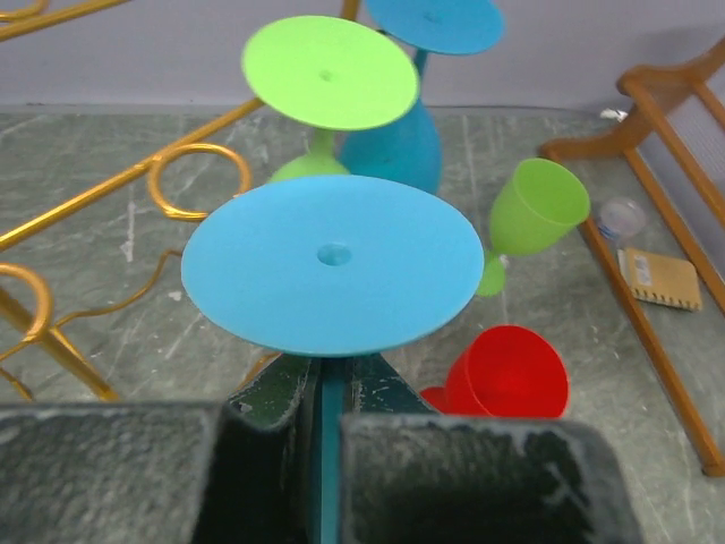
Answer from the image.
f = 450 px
Which has the larger distance to the camera, the spot at (574, 376) or the spot at (513, 201)?
The spot at (574, 376) is further away.
Which has the larger distance to the camera, the spot at (167, 60) or the spot at (240, 306)?
The spot at (167, 60) is further away.
Which has the larger distance to the camera, the spot at (306, 214) or the spot at (485, 221)?
The spot at (485, 221) is further away.
What is the distance between the camera and the spot at (603, 147)?
It's roughly 28.1 in from the lens.
Can you measure the spot at (485, 221) to the spot at (574, 376)?
~9.1 in
